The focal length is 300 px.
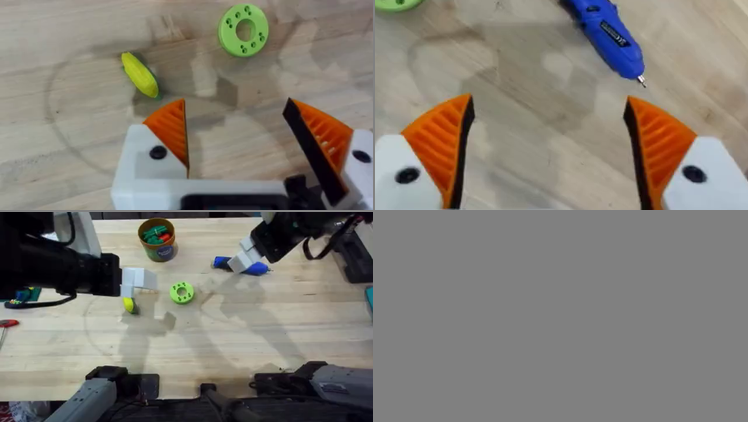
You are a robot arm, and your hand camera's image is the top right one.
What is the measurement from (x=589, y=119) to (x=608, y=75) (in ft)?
0.23

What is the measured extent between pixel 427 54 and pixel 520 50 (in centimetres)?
11.4

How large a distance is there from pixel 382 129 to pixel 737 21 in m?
0.53

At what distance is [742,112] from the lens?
20.97 inches

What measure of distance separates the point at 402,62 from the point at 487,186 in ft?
0.67

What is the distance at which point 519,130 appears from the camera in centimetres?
42.4

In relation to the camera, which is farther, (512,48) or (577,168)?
(577,168)

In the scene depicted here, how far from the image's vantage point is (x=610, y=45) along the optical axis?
13.96 inches

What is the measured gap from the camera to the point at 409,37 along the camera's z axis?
347 mm

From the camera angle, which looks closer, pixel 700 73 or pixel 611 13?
pixel 611 13

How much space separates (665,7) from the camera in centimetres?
43.3

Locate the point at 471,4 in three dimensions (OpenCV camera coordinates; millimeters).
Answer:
(-109, -121, 356)

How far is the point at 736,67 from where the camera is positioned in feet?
1.64

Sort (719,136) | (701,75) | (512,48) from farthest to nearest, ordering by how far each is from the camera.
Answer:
1. (719,136)
2. (701,75)
3. (512,48)

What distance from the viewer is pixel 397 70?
0.35 m

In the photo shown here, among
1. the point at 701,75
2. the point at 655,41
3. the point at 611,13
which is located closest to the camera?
the point at 611,13

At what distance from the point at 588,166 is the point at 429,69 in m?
0.27

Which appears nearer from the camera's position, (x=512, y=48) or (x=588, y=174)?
(x=512, y=48)

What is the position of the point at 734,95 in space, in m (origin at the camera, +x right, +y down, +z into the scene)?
(0.285, -0.016, 0.518)

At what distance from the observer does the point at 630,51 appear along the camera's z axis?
1.176ft

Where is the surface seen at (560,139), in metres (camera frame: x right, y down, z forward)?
(-0.002, 0.050, 0.447)

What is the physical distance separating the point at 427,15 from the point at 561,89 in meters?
0.19

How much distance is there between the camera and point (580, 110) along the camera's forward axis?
0.44 metres
